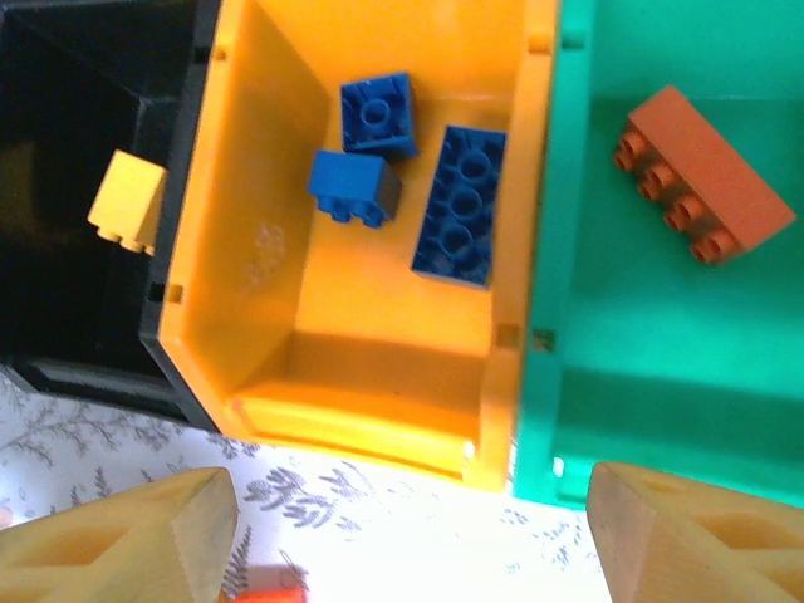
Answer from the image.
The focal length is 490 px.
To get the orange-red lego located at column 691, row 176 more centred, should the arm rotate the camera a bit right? Yes.
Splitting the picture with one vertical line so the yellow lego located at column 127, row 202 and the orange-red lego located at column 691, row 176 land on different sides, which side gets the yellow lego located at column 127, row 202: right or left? Left.
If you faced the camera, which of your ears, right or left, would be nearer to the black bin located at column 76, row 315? Right.
